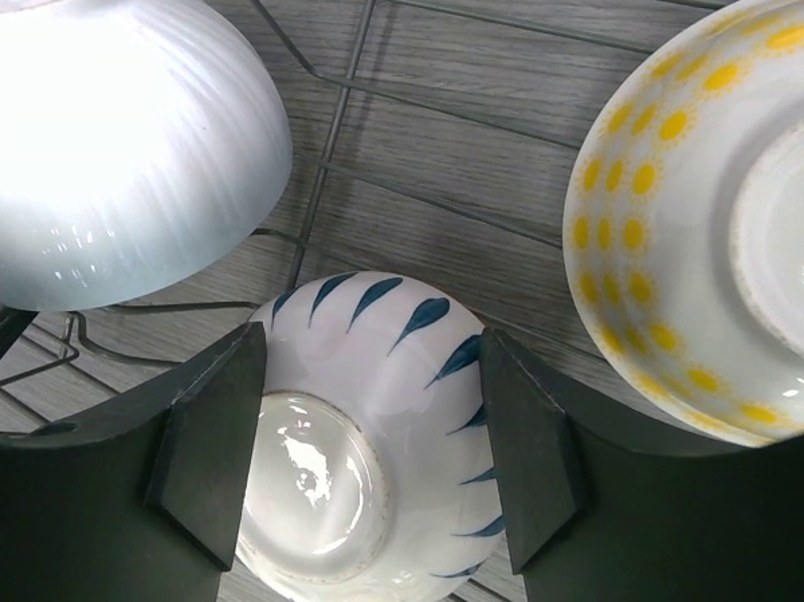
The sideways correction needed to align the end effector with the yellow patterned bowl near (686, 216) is 6.7 centimetres right.
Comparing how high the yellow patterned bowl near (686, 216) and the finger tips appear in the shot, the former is higher.
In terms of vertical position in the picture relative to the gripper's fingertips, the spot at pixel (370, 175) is further up.
